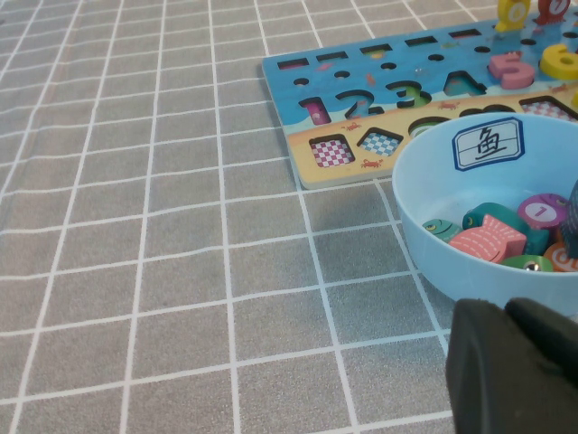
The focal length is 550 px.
**Question:** Depth reading at the spot at [51, 351]? Answer in a sentence.
**Answer:** The range from the camera to the spot at [51, 351] is 29.7 cm.

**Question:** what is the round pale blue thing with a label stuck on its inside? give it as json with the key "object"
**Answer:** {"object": "bowl"}

**Question:** Is the spot @ [163, 270] less than 25 cm out from the lens? Write 1 for yes and 0 for no.
**Answer:** 0

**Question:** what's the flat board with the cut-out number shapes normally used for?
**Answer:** learning numbers by fitting pieces

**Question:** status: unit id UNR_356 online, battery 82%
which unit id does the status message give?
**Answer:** UNR_356

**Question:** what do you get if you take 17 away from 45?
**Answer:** 45 minus 17 is 28.

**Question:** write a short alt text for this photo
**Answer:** Colourful toy pieces and a children's puzzle sit on a grey tiled surface.

**Question:** please estimate depth for the light blue bowl @ [425, 244]
Answer in a sentence.
**Answer:** Looking through the camera, the light blue bowl @ [425, 244] is about 26.6 cm away.

**Question:** Is it the spot at [185, 392] or the spot at [107, 176] that's farther from the camera? Answer in a sentence.
**Answer:** Of the spot at [185, 392] and the spot at [107, 176], the more distant from the viewpoint is the spot at [107, 176].

